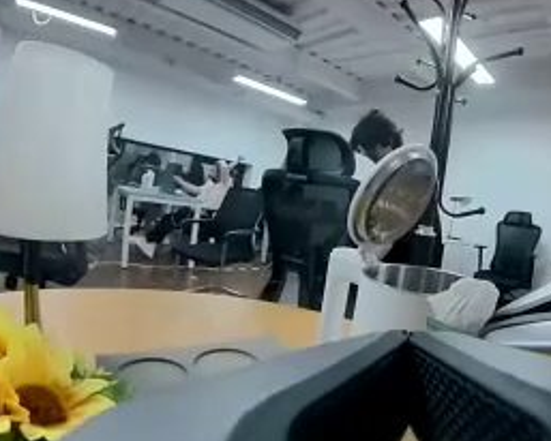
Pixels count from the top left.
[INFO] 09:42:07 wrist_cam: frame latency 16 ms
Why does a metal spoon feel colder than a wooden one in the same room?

Metal conducts heat away from your hand faster than wood does, so it feels colder at the same temperature.

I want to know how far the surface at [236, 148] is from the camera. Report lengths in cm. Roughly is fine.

Its depth is about 514 cm.

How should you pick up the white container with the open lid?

Grip it by its handle and keep it upright, in case there is liquid inside.

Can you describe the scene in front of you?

I'm looking across a table in an office with white walls and bright ceiling lights. On and around the table are a lamp, a yellow flower and a white kettle with its lid open. Behind it there are black office chairs, a person with dark hair close by, and people at a white desk further back.

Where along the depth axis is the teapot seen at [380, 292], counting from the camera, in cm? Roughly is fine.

Somewhere near 28 cm.

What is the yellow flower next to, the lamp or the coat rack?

The lamp.

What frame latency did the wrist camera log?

16 ms.

